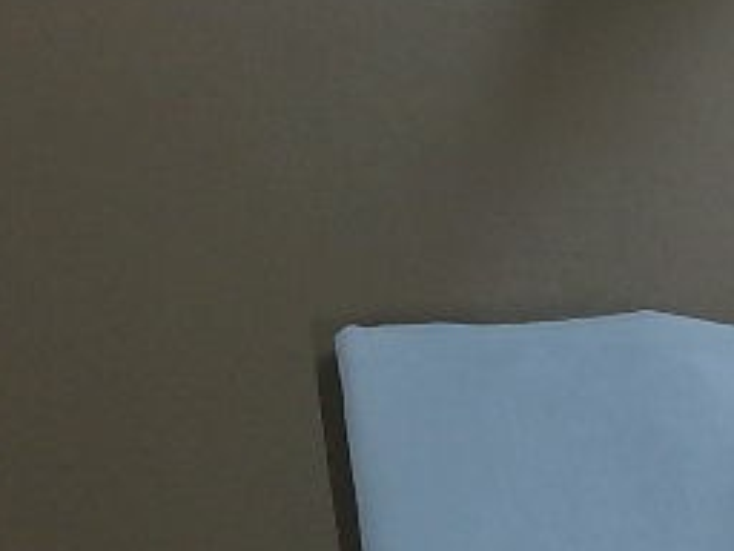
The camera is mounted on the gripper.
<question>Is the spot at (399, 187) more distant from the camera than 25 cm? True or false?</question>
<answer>true</answer>
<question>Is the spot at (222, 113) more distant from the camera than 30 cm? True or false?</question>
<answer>true</answer>
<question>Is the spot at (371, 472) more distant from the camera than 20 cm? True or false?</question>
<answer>true</answer>
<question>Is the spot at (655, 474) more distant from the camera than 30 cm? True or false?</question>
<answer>true</answer>
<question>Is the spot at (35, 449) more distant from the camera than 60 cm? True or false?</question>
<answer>false</answer>
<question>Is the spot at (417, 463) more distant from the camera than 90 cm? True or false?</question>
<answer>false</answer>
